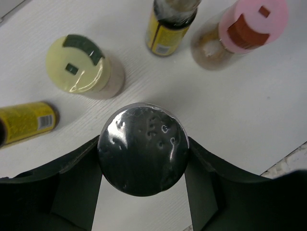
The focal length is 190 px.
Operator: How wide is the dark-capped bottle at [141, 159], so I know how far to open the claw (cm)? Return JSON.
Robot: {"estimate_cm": 5.5}
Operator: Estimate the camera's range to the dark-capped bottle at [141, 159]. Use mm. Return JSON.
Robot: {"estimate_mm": 111}
